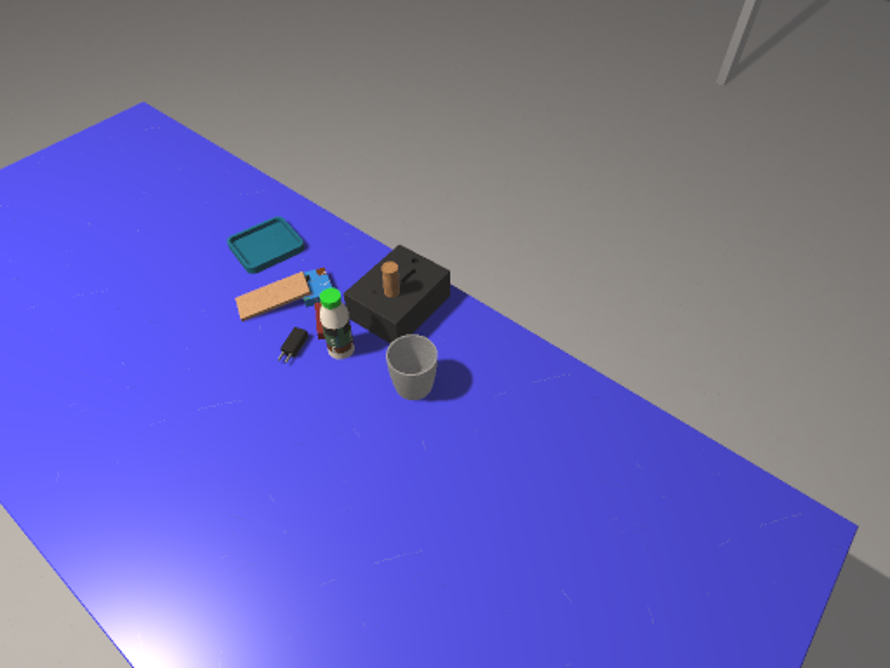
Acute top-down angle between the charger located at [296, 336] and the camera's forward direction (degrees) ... 20
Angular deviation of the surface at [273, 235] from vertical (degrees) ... 89
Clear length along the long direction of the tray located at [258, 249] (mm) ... 103
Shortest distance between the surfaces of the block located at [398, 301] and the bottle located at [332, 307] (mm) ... 33
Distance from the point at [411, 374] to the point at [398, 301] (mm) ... 154
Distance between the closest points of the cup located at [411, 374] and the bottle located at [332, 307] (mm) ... 79
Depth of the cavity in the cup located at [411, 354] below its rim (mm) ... 67
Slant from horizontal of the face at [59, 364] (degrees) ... 0
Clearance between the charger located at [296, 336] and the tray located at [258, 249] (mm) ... 164
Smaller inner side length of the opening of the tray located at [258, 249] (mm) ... 90
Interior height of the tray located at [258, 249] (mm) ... 10
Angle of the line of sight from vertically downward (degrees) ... 39
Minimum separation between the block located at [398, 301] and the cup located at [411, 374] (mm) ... 38
